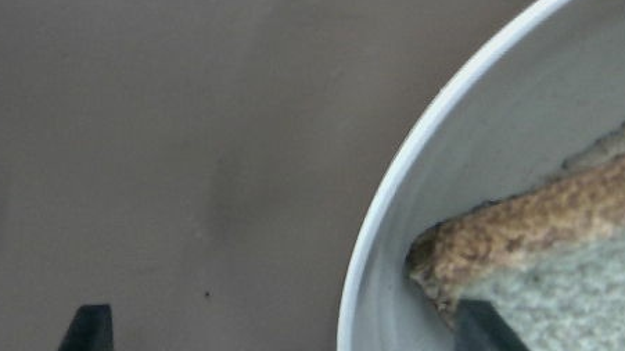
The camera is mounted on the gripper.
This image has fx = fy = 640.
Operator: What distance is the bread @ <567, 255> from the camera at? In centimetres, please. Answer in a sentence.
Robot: The bread @ <567, 255> appears at a camera distance of 15.1 cm.
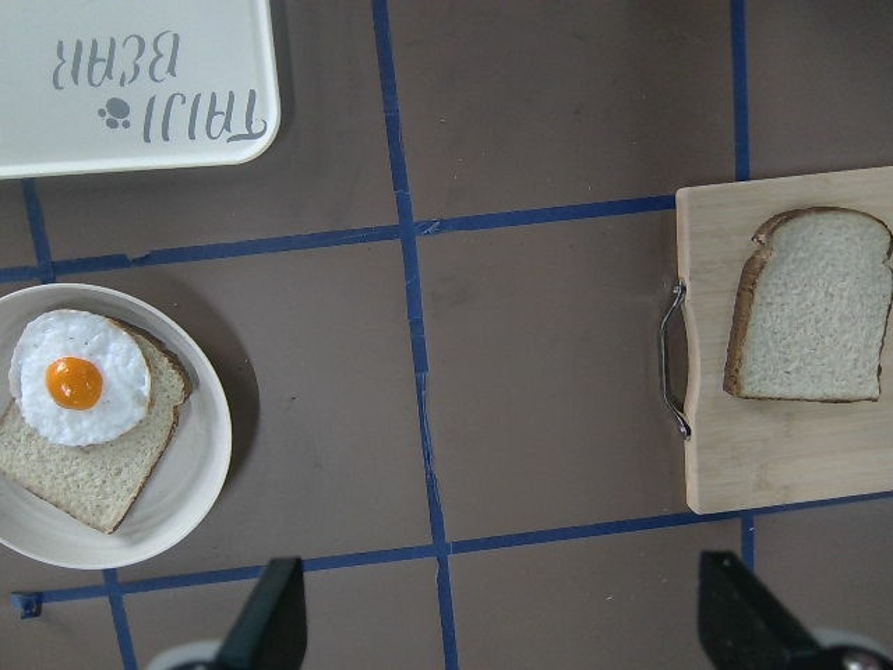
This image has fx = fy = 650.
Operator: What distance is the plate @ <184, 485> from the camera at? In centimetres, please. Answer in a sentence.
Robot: The plate @ <184, 485> appears at a camera distance of 46.1 cm.
